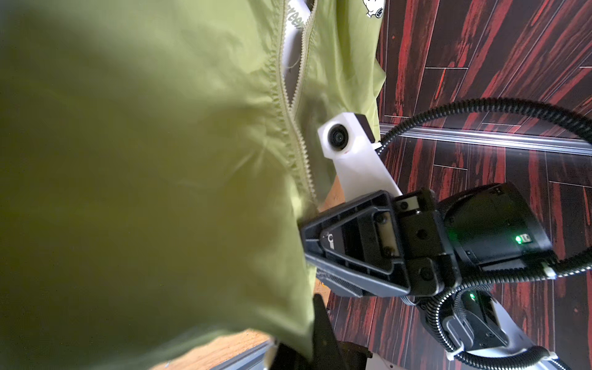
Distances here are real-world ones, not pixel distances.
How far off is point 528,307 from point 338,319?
544mm

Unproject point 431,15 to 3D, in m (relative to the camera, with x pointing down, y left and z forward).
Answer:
(-0.399, -0.309, 0.509)

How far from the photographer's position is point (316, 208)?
0.132 meters

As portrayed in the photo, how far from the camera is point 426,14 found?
512 mm

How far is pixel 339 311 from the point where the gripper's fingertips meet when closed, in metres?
0.725

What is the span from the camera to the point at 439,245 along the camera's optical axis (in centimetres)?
13.0

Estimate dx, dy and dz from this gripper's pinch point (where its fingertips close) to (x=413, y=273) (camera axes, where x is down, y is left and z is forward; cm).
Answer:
(-0.2, -6.8, 3.6)

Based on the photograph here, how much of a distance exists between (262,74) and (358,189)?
112 millimetres

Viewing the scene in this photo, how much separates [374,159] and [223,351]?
228mm

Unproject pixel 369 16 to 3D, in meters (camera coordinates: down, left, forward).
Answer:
(-0.206, -0.082, 0.264)

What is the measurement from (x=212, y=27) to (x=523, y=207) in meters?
0.197

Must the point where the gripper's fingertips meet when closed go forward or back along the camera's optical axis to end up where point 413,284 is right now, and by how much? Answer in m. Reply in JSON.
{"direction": "forward", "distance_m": 0.035}

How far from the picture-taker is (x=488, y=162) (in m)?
0.760

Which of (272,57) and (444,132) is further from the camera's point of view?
(444,132)

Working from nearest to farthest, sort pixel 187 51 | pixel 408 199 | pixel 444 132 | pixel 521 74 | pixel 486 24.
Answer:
pixel 187 51 → pixel 408 199 → pixel 486 24 → pixel 521 74 → pixel 444 132

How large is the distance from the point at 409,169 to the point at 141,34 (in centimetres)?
89.5

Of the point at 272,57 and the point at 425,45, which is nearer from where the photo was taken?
the point at 272,57

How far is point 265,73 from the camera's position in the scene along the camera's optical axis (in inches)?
5.35

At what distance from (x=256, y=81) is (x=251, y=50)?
1.6 cm

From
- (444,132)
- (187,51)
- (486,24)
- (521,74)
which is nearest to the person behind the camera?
(187,51)

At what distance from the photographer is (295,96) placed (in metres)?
0.193

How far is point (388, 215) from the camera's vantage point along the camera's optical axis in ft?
0.464

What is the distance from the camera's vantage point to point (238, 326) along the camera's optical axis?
8.1cm

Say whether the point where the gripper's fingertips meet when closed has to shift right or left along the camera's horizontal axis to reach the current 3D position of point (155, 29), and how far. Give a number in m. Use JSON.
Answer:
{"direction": "left", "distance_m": 0.057}

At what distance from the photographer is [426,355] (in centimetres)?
61.6

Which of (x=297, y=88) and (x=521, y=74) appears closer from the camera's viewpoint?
(x=297, y=88)

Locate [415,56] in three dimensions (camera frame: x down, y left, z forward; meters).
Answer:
(-0.365, -0.323, 0.610)
